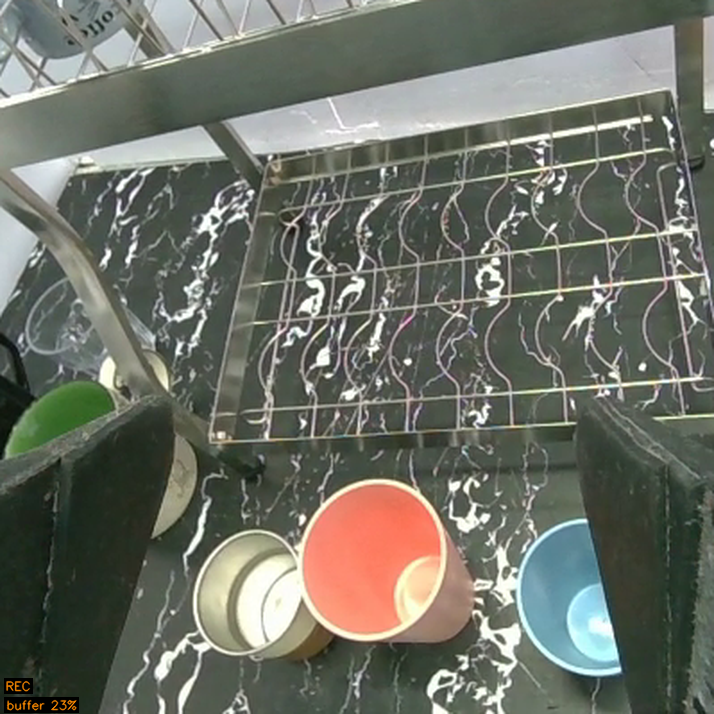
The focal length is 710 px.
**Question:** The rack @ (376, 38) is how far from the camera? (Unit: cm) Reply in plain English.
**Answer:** It's roughly 23.4 cm from the lens.

